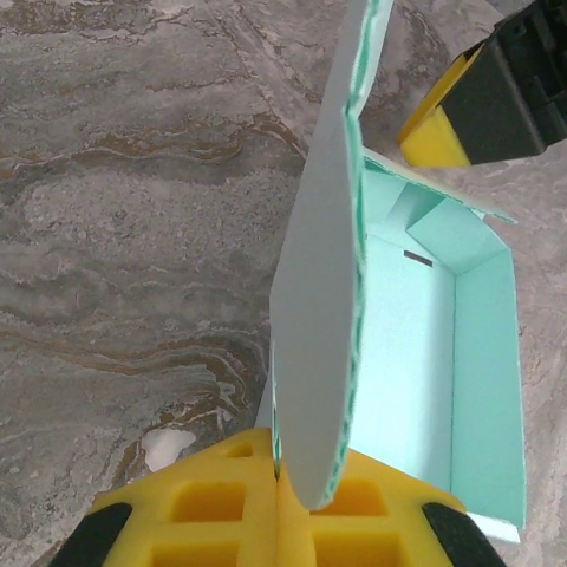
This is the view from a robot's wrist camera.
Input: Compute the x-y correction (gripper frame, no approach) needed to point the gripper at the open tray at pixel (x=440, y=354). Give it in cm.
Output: Right: 8.8 cm, then down: 6.8 cm
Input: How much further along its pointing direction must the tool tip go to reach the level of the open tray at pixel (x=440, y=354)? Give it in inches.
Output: 5.4 in
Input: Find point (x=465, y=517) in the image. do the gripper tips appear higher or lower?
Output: Higher
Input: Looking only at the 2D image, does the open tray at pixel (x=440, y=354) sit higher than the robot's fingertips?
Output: Yes
